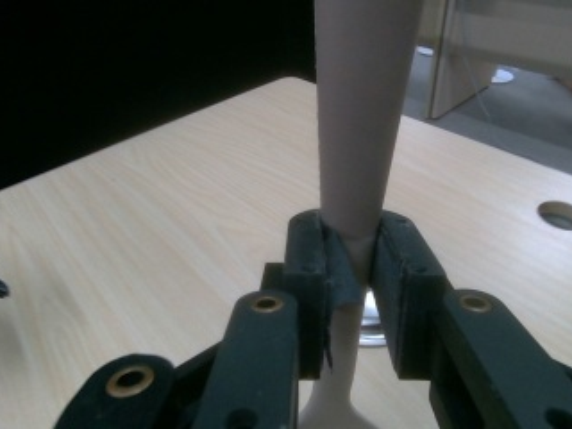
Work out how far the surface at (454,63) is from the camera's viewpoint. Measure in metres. approximately 1.48 metres
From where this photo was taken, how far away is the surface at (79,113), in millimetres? approximately 709 millimetres
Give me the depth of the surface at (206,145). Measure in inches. approximately 22 inches
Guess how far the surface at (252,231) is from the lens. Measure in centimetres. approximately 42 centimetres
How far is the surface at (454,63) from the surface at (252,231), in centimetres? approximately 140 centimetres
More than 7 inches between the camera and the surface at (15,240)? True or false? true
